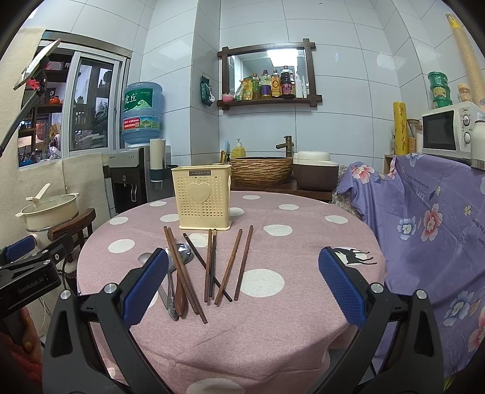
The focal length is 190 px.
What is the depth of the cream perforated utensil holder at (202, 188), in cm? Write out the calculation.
Physical size ≈ 13.2 cm
Opposite edges: (175, 197), (229, 197)
Size in pixels = 229 - 175 = 54 px
Distance = focal length · physical size / size in pixels = 190 · 13.2 / 54 = 46.4 cm
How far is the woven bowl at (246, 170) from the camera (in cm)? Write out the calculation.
Physical size ≈ 14.0 cm
Opposite edges: (261, 157), (261, 184)
Size in pixels = 184 - 157 = 27 px
Distance = focal length · physical size / size in pixels = 190 · 14.0 / 27 = 98.5 cm
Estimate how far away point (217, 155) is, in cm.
139.2
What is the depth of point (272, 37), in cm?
106.8
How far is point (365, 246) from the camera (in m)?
0.324
